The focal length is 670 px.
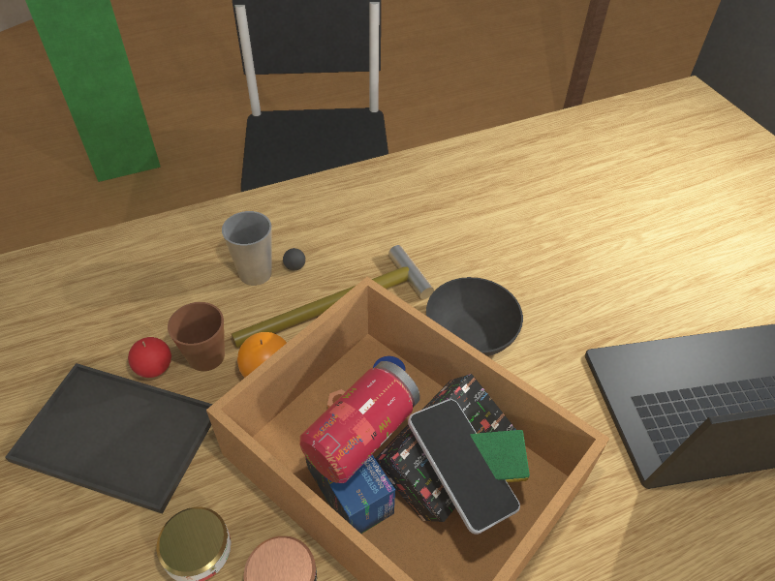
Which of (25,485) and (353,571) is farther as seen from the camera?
(25,485)

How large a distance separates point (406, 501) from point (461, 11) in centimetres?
326.3

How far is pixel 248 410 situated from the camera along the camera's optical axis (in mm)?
888

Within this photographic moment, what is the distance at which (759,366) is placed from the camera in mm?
1020

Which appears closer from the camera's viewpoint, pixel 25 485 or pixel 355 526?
pixel 355 526

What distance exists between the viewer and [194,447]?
2.997 ft

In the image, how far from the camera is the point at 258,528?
85.6 cm

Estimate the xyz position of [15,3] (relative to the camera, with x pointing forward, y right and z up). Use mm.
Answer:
(3338, -1862, 1440)

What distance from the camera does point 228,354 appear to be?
1031mm

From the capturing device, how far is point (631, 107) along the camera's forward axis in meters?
1.486

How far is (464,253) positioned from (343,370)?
0.325 meters

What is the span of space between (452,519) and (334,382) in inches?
10.40

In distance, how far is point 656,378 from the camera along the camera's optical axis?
100.3cm

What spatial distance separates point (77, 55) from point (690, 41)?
2.887m

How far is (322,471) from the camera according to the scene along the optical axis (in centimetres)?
80.5

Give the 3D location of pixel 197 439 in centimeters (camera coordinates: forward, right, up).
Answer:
(92.2, -26.4, -20.6)

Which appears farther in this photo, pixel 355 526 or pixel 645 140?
pixel 645 140
